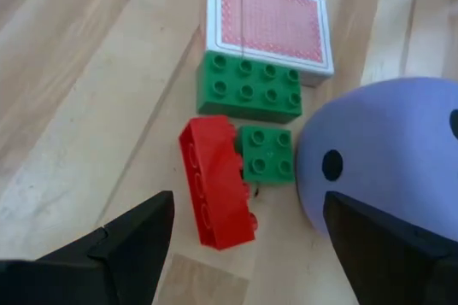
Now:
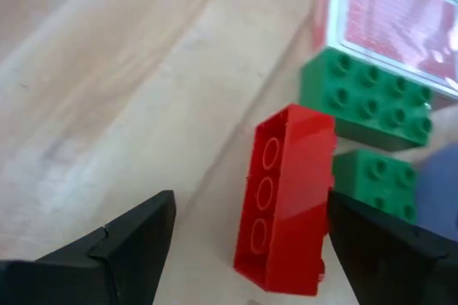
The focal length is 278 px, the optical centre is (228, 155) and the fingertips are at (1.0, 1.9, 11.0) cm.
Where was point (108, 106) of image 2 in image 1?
[36, 123]
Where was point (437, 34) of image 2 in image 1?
[302, 27]
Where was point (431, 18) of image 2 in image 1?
[295, 15]
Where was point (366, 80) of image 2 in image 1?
[240, 72]
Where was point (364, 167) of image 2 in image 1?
[247, 139]
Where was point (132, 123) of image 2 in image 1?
[58, 133]
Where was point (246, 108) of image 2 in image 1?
[153, 110]
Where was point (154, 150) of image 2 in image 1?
[81, 152]
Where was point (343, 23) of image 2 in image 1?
[219, 29]
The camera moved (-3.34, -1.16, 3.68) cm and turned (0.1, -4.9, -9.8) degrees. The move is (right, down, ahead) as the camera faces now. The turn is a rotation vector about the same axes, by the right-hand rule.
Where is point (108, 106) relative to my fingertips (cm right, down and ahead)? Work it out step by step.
Match in image 1: (36, 123)
Lens distortion: small, but the parallax is too slight for a reliable depth
Estimated depth ≈ 11.0 cm
Right of the camera = (x - centre x) · depth / focal length = (108 - 228) · 11.0 / 278 = -4.7 cm
Down from the camera = (y - centre y) · depth / focal length = (106 - 155) · 11.0 / 278 = -1.9 cm
Offset = (right, down, depth) - fingertips = (-4.7, -1.9, 11.0) - (1.0, 1.9, 11.0) = (-5.7, -3.8, 0.0) cm
Between the fingers? no
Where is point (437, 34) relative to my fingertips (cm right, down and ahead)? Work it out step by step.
Match in image 1: (302, 27)
Lens distortion: small
With the camera's turn undone = (302, 27) rotated by (-0.1, 4.9, 9.8) degrees = (350, 41)
Shift in x = 350 - 437 = -87 px
Pixels from centre = 350 - 228 = 122 px
Depth = (focal length · move right - pixels from centre · move ahead) / shift = (278 · (-3.34) - 122 · 3.68) / (-87) = (-928.52 - 448.96) / (-87) = -1377.48 / (-87) = 15.8 cm
Right of the camera ≈ 12.1 cm
Down from the camera ≈ -7.0 cm
Offset = (right, down, depth) - fingertips = (12.1, -7.0, 15.8) - (1.0, 1.9, 11.0) = (11.1, -8.9, 4.8) cm
Between the fingers? no
